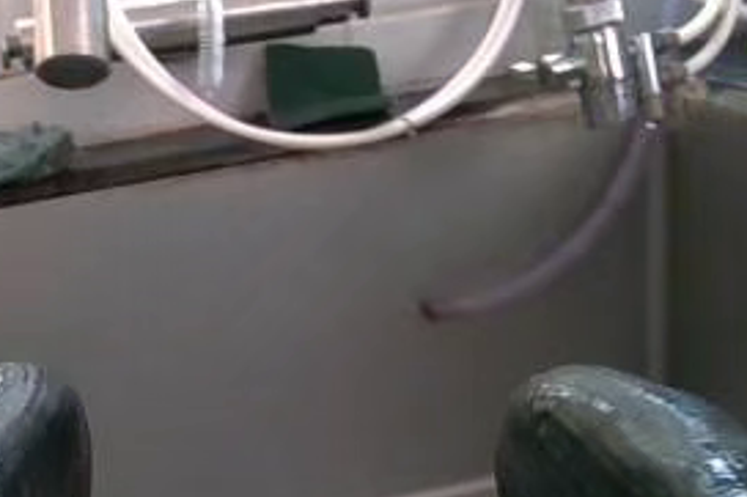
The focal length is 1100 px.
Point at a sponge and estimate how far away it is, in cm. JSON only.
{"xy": [317, 86], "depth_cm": 59.6}
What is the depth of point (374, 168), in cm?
57.2
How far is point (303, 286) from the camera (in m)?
0.586
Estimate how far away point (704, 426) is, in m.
0.079
